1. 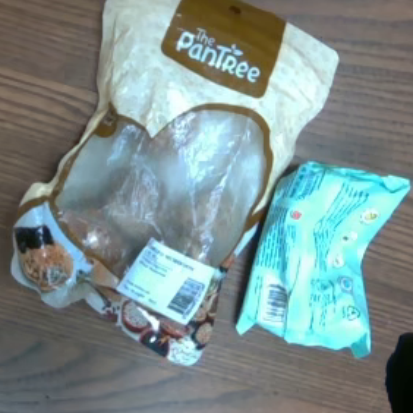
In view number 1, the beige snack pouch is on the left.
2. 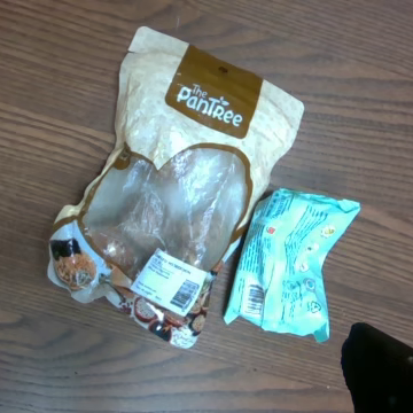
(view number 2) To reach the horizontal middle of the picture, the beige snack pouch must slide right.
